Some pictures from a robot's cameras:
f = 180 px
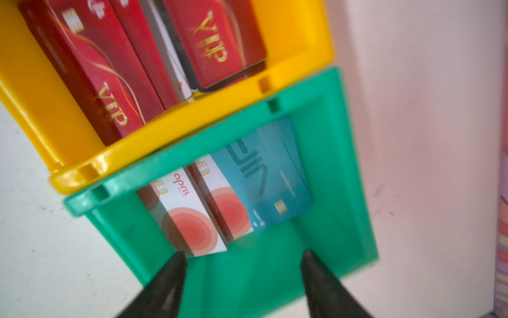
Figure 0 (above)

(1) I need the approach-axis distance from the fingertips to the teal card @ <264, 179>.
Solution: approximately 6.5cm
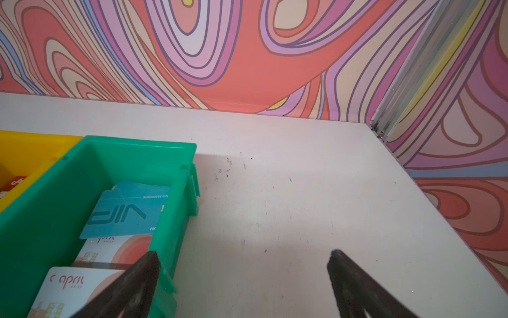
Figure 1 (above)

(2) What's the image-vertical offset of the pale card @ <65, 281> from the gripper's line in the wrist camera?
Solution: down by 6.3cm
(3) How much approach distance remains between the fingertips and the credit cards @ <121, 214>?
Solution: approximately 8.2cm
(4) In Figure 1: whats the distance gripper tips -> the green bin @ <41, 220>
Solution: approximately 16.4cm
